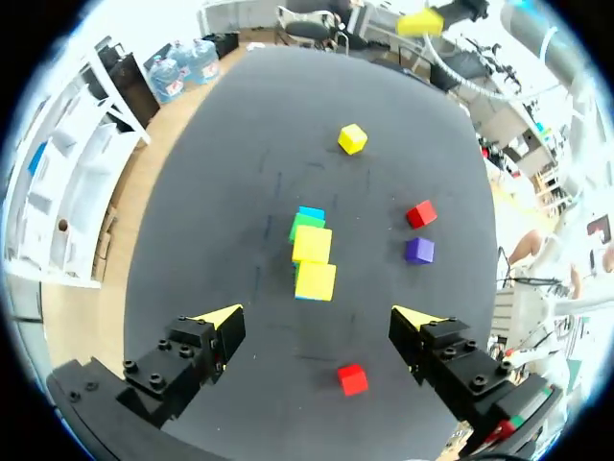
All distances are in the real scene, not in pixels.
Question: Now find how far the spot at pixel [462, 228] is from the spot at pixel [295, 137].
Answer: About 34.1 centimeters.

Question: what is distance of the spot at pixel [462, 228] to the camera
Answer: About 30.8 centimeters.

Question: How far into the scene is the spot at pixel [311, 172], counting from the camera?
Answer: About 28.8 centimeters.

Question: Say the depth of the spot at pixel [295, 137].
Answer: About 30.0 centimeters.

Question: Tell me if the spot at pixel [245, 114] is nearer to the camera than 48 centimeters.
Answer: Yes.

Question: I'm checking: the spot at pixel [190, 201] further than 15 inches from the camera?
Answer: No.

